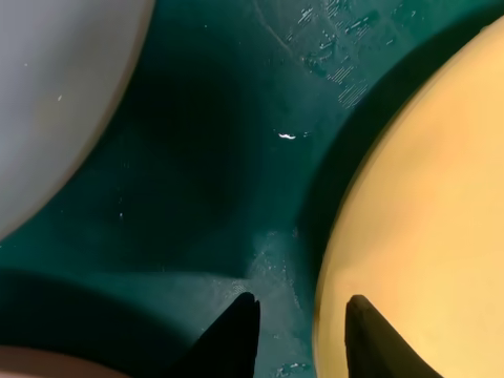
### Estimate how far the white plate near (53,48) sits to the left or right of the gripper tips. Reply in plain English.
The sideways correction needed to align the end effector with the white plate near (53,48) is 5.5 cm to the left.

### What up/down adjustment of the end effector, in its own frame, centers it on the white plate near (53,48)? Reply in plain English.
In the gripper's own frame, the white plate near (53,48)'s up/down displacement from the approach line is 6.7 cm up.

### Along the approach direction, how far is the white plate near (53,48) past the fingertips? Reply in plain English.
The approach depth from the fingertips to the white plate near (53,48) is about 1.1 cm.

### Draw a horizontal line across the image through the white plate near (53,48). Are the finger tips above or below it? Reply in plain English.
In the image, the finger tips are below the white plate near (53,48).

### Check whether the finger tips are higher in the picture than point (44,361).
Yes.

